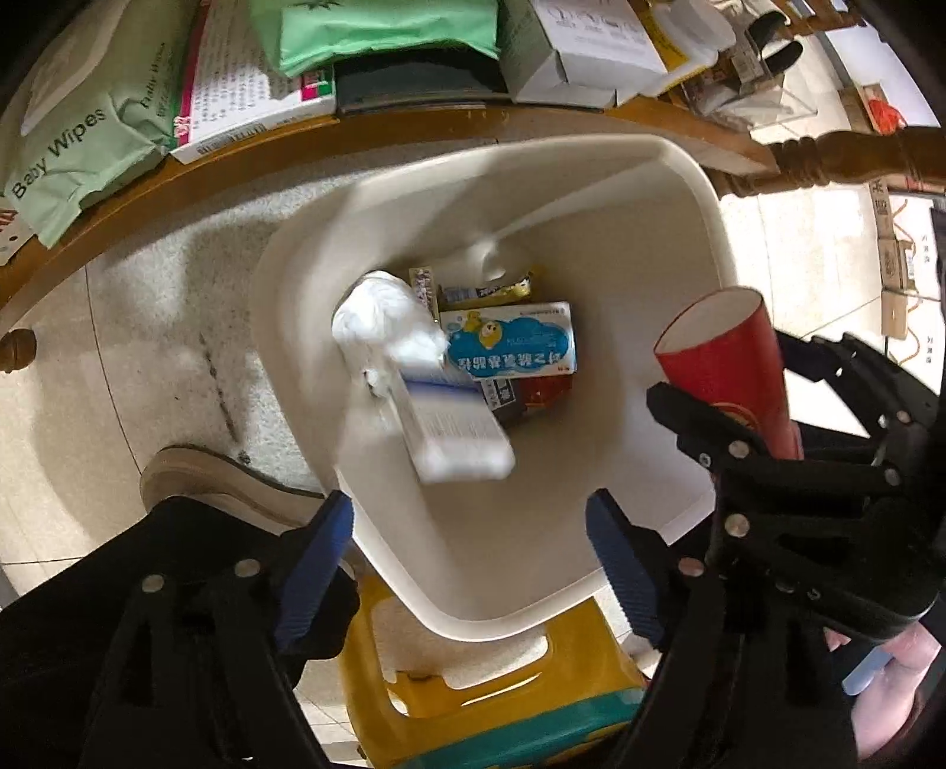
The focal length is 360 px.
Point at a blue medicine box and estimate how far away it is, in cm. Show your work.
Location: (512, 346)
Edges: (505, 305), (511, 379)
Size in pixels = sqrt((511 - 505)^2 + (379 - 305)^2) = 74 px
Real size ≈ 6.1 cm
Depth = focal length * real size / size in pixels = 360 * 6.1 / 74 = 29.7 cm
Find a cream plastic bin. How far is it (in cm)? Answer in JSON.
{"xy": [639, 249], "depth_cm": 20.0}
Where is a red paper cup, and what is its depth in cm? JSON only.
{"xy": [734, 367], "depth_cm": 9.8}
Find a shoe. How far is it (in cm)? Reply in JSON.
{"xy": [219, 485], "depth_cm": 27.5}
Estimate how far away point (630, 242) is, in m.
0.20
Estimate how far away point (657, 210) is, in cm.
16.6
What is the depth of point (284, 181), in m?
0.26
